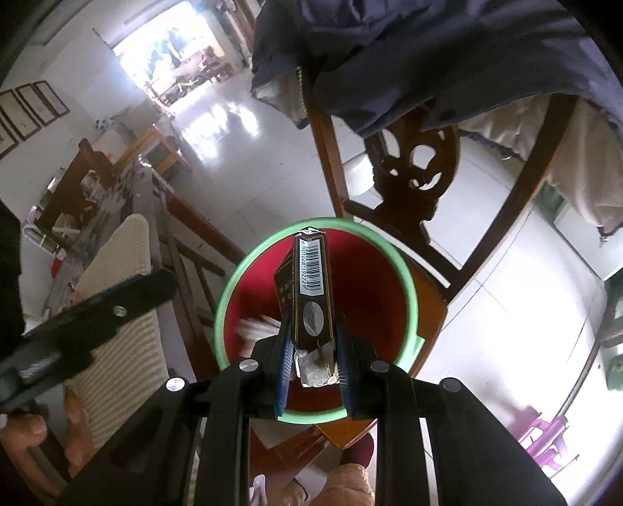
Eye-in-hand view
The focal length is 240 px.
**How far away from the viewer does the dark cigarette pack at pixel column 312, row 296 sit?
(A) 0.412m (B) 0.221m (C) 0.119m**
(C) 0.119m

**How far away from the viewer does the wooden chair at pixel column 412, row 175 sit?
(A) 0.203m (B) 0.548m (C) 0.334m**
(C) 0.334m

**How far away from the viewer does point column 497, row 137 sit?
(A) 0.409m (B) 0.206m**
(B) 0.206m

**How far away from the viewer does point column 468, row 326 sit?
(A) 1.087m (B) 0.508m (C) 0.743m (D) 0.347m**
(C) 0.743m

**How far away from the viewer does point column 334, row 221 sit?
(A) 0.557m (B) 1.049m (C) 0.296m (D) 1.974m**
(C) 0.296m

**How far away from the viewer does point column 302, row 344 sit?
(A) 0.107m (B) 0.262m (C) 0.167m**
(A) 0.107m

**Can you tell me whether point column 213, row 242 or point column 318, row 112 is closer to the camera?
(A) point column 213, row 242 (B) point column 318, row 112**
(B) point column 318, row 112

